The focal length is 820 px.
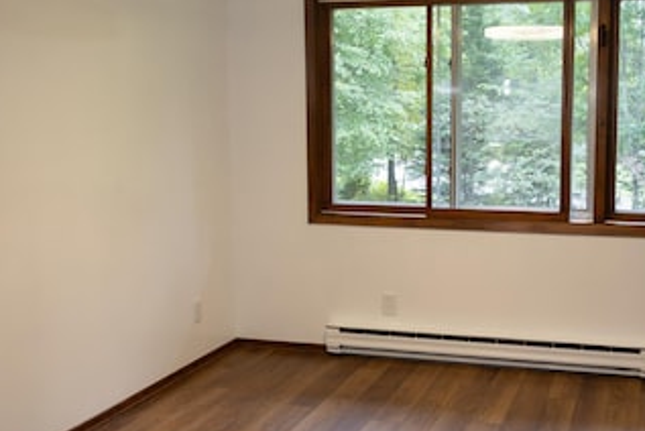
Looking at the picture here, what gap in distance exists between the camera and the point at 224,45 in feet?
16.4

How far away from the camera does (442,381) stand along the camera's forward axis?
4442 millimetres

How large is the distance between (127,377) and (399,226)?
1.70 metres

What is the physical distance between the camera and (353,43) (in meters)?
4.87

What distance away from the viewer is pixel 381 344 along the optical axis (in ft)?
15.8

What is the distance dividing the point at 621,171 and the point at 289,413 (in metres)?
2.18

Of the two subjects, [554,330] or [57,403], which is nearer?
[57,403]

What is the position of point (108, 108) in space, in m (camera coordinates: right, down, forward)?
(-1.00, -0.51, 4.01)

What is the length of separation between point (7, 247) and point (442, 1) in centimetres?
261

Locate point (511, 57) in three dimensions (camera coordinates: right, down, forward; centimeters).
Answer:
(106, -88, 452)

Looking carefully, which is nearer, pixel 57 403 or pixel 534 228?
pixel 57 403

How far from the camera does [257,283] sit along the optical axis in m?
5.16

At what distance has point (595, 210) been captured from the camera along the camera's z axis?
438 cm

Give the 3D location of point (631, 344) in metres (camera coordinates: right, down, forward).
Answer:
(1.67, 0.70, 4.33)

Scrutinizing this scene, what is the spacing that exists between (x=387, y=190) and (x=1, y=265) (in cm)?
226

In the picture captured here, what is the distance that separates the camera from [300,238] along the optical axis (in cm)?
501

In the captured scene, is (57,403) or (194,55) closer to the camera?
(57,403)

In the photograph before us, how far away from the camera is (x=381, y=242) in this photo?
484 centimetres

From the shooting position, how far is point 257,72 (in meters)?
4.99

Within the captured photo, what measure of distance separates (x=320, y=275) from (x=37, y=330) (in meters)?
1.83

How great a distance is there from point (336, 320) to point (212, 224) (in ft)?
3.06
